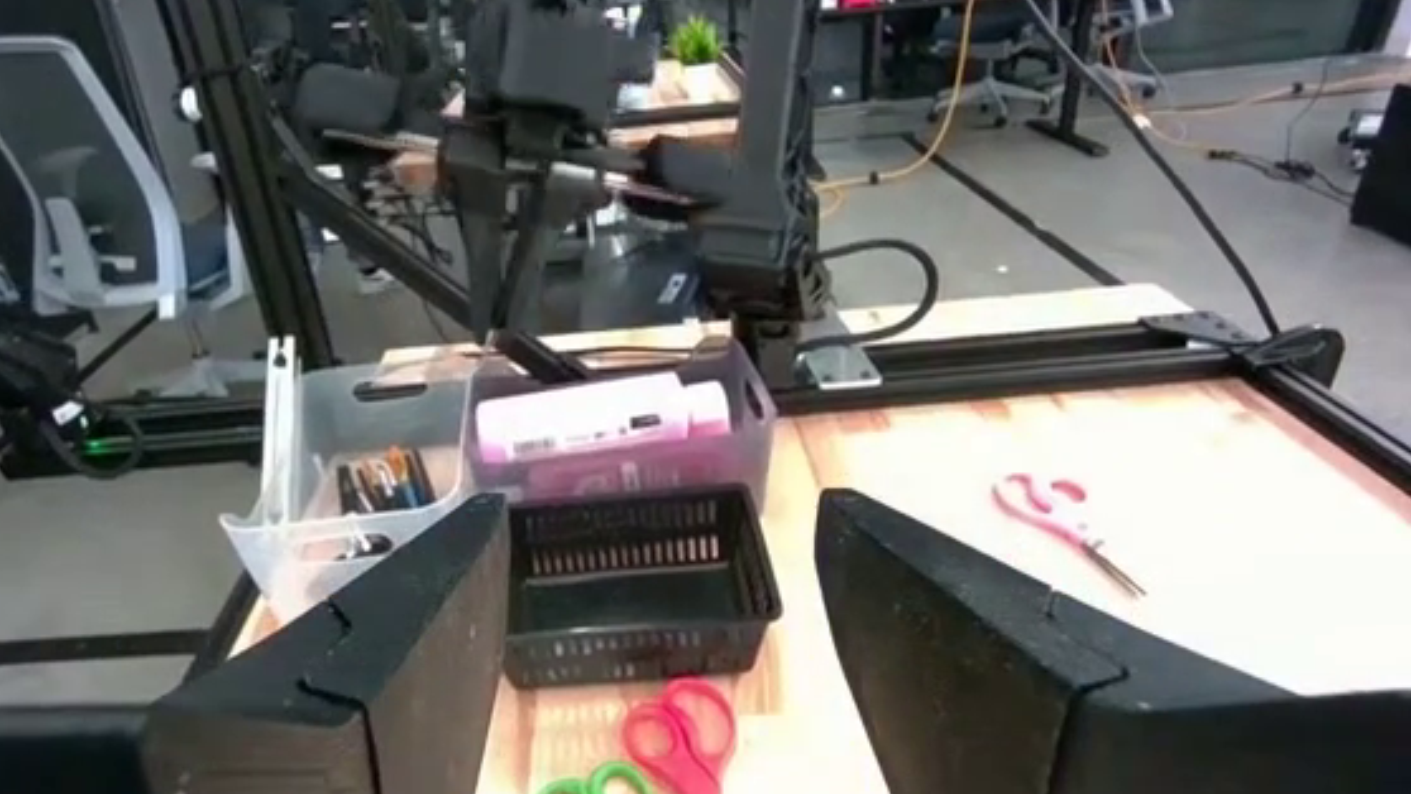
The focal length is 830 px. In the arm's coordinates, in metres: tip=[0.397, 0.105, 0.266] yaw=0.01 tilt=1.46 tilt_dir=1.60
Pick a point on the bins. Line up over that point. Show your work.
Bins: pixel (620, 474)
Where the gripper would land: below the picture
Offset right in the picture ≈ -0.032 m
Offset up in the picture ≈ 0.352 m
Picture right, in the arm's axes = (cos(yaw), sin(yaw)) = (cos(0.01), sin(0.01)) = (1.000, 0.010)
Picture up, in the arm's axes = (-sin(yaw), cos(yaw)) = (-0.010, 1.000)
Move = offset right × picture right + offset up × picture up = -0.032 × (1.000, 0.010) + 0.352 × (-0.010, 1.000) = (-0.036, 0.352) m
Target = tip + move = (0.397, 0.105) + (-0.036, 0.352) = (0.361, 0.457) m
Length of the move = √((-0.036)² + 0.352²) = 0.354 m
Lined up before moving (within 0.02 m)? 0.354 ≥ 0.02, so no
